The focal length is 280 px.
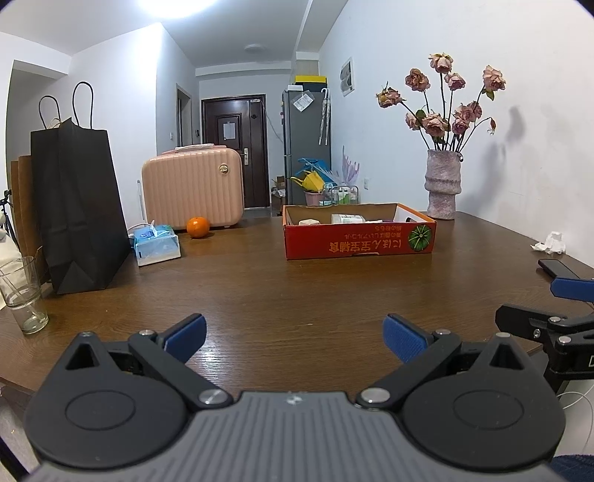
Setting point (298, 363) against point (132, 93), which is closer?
point (298, 363)

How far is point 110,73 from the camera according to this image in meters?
2.145

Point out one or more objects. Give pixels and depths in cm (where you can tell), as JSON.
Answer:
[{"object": "red cardboard box", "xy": [358, 237], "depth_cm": 53.7}, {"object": "glass", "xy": [22, 295]}, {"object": "pink suitcase", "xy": [193, 187], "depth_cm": 74.5}, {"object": "orange", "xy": [198, 227], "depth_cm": 70.6}, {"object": "white bottle", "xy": [347, 219]}, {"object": "tissue pack", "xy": [156, 245], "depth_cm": 54.3}]

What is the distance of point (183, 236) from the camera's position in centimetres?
74.4

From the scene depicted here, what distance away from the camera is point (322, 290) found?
1.393 ft

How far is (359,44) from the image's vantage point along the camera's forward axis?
1840 millimetres

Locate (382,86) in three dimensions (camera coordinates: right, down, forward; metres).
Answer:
(0.597, -1.111, 1.609)

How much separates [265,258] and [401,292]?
0.283m

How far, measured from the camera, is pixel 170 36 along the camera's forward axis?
2.483m

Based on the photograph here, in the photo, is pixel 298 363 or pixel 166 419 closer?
pixel 166 419

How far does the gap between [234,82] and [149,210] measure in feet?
15.120

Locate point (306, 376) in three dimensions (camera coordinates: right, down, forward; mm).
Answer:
(10, 126, 250)

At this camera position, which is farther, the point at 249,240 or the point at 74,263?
the point at 249,240

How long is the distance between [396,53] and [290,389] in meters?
1.826

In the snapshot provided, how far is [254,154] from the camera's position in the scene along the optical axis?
479.9 centimetres

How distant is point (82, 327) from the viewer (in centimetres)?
30.5

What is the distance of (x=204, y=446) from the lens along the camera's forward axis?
0.135 feet

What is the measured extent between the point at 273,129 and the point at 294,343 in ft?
16.190
